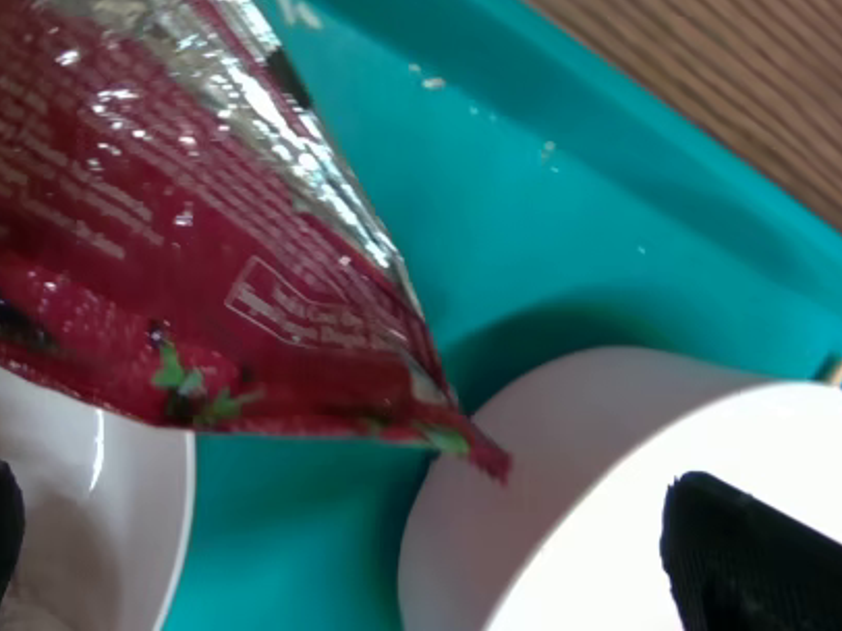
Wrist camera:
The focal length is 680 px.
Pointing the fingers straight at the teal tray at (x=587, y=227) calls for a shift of 57 millimeters to the right and 10 millimeters up.
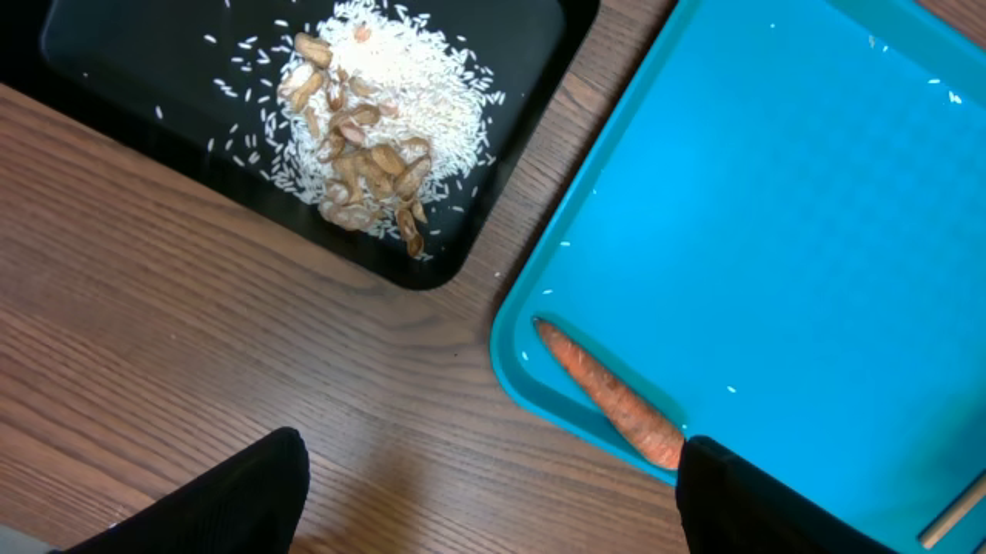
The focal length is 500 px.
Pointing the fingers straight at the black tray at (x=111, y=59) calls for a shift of 209 millimeters to the left and 61 millimeters up.
